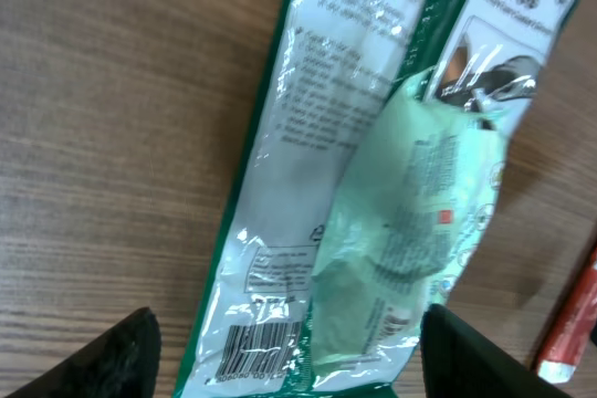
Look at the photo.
In the plane at right angles to the fingers, the tool must move to align with the red packet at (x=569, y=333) by 8.5 inches to the right and 5.6 inches down.
For alignment with the barcode at (x=260, y=344), the direction of travel is left.
To be aimed dead at the barcode at (x=260, y=344), I should move in my camera view down.
Depth-wise, along the approach, the barcode at (x=260, y=344) lies in front of the fingers by 1.8 inches.
